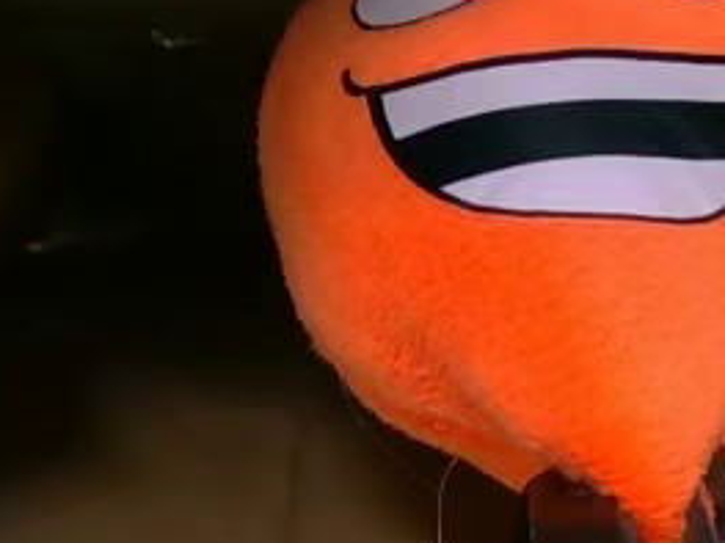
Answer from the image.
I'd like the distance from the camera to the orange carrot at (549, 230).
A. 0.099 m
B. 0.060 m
A

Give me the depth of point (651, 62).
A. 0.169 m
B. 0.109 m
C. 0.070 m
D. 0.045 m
B

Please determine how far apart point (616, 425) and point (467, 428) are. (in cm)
1.9 cm

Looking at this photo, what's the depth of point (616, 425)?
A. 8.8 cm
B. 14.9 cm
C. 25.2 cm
A

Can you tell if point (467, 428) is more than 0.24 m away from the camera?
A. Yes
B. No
B

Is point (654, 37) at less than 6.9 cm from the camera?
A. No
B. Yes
A

